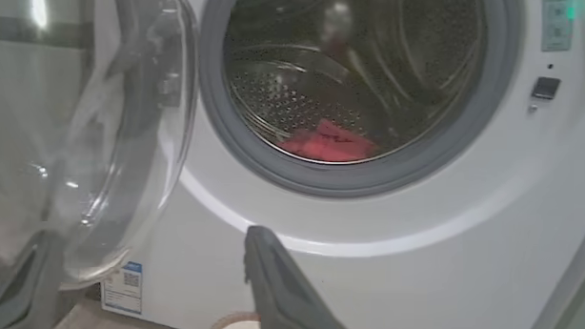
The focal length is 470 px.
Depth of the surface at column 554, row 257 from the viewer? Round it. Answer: 63 centimeters or so.
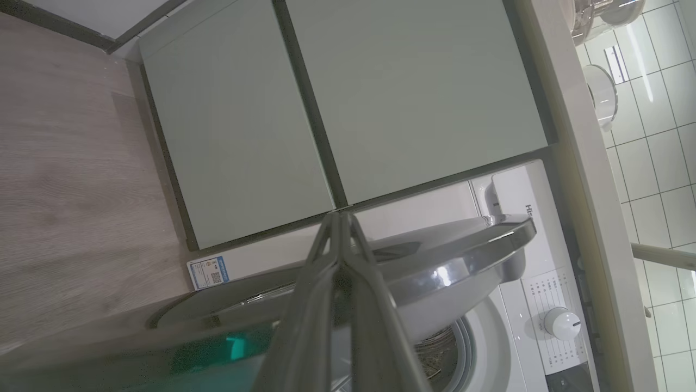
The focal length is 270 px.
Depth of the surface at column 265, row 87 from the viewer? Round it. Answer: 58 centimeters or so.
